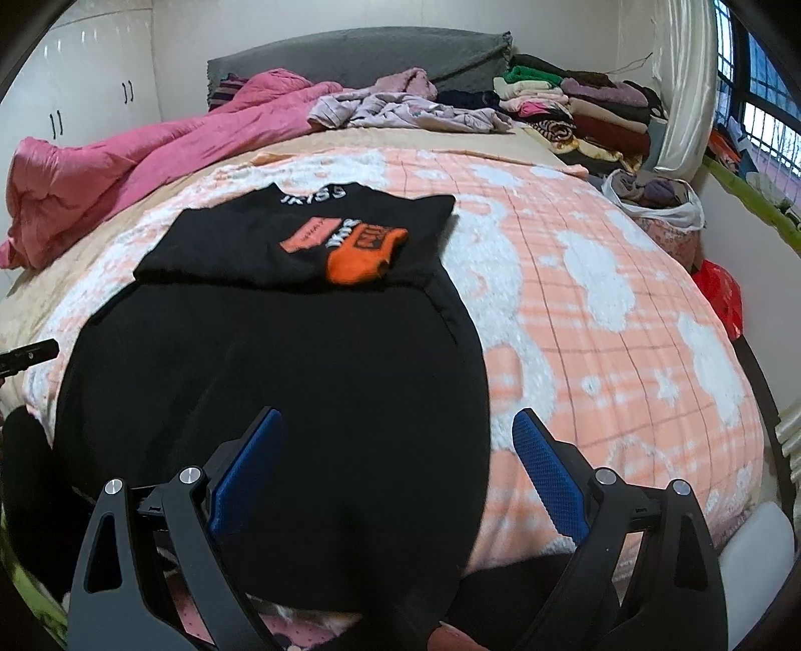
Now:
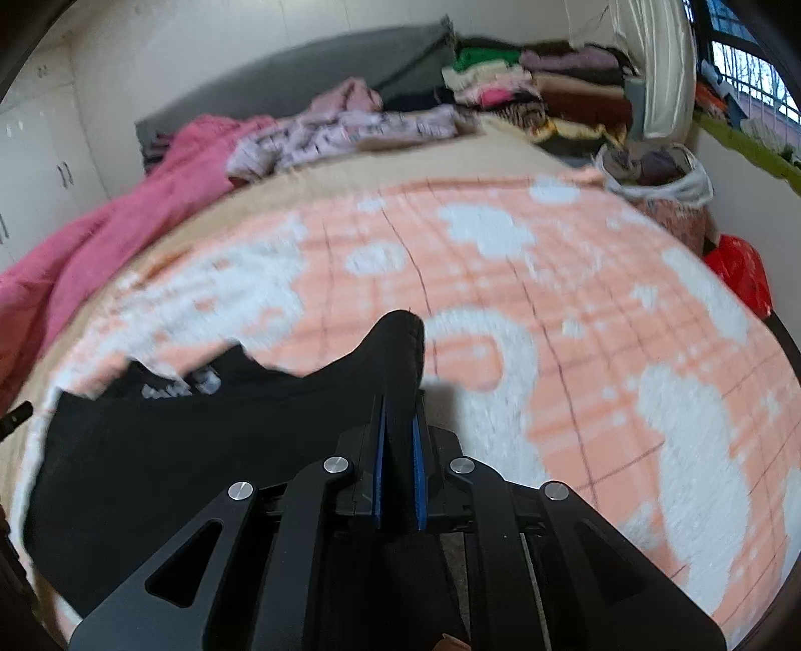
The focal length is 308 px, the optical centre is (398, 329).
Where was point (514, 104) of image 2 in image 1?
[547, 120]
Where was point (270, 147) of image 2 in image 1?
[347, 105]
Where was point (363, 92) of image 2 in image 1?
[423, 82]
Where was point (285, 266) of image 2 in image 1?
[376, 167]
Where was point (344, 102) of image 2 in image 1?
[405, 86]
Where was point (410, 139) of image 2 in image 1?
[457, 125]
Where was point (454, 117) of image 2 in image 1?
[493, 118]
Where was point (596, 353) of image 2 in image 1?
[539, 219]
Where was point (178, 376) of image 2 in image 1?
[307, 197]
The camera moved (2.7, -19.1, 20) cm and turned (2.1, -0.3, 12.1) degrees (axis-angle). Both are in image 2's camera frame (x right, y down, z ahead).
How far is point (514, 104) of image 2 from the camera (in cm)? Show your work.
In image 1: (547, 120)
Lens distortion: too large to triangulate
Depth by eye ≈ 100.4 cm
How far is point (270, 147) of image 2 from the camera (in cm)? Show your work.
In image 1: (347, 105)
Lens distortion: too large to triangulate
Depth by eye ≈ 70.4 cm
